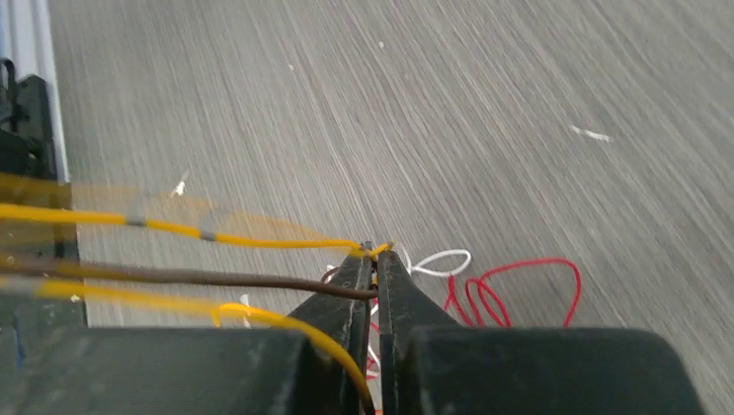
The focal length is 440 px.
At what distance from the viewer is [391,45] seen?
1.059ft

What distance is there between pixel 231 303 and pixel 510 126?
22.2 cm

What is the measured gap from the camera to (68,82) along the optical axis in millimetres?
422

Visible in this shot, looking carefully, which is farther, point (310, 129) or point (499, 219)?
point (310, 129)

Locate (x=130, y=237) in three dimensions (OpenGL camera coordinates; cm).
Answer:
(-18.4, -2.3, -34.4)

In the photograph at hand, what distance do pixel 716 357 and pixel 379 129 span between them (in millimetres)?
231

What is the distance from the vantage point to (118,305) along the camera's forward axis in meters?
0.328

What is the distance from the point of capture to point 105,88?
403 mm

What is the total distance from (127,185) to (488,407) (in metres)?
0.389

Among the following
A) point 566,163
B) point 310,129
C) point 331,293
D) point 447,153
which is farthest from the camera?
point 310,129

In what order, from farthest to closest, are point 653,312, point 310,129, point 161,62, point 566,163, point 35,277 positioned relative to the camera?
point 161,62 → point 35,277 → point 310,129 → point 566,163 → point 653,312

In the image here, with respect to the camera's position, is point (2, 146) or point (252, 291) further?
point (2, 146)

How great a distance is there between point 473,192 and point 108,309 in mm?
278

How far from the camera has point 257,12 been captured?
37.3cm

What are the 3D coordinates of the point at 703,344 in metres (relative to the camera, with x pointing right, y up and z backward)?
(0.170, -0.069, -0.213)

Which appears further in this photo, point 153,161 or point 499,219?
point 153,161

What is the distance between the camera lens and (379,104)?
0.311m

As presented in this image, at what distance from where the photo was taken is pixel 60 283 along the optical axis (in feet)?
1.147

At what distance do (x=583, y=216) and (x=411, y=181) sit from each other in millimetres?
106

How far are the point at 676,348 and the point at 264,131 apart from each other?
294 mm

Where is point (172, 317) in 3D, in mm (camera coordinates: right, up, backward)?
(-137, -77, -312)

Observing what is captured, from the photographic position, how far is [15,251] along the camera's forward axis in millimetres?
363

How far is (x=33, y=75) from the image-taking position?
0.423 m
